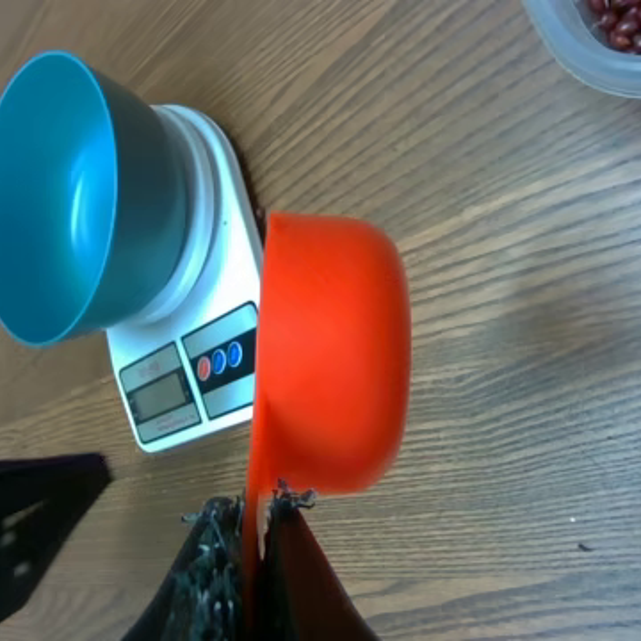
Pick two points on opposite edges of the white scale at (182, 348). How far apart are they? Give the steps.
Actual size ≈ 21.4 cm
Edge pixels: (175, 446), (197, 112)
Size in the image = √((197 - 175)² + (446 - 112)²) = 335 px
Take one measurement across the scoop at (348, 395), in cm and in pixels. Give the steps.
Actual size ≈ 2.8 cm
Edge pixels: (256, 389), (406, 400)
Size in the image = √((406 - 256)² + (400 - 389)²) = 150 px
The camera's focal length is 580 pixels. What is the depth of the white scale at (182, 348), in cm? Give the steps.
Distance = focal length · actual size / size in the image = 580 · 21.4 / 335 = 37.1 cm
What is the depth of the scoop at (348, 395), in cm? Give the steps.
Distance = focal length · actual size / size in the image = 580 · 2.8 / 150 = 10.8 cm
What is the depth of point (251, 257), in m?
0.330
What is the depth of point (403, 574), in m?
0.288
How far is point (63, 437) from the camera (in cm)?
50.5
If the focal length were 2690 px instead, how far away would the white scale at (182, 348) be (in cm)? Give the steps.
Distance = focal length · actual size / size in the image = 2690 · 21.4 / 335 = 171.8 cm
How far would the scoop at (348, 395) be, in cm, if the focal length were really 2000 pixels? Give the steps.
Distance = focal length · actual size / size in the image = 2000 · 2.8 / 150 = 37.3 cm
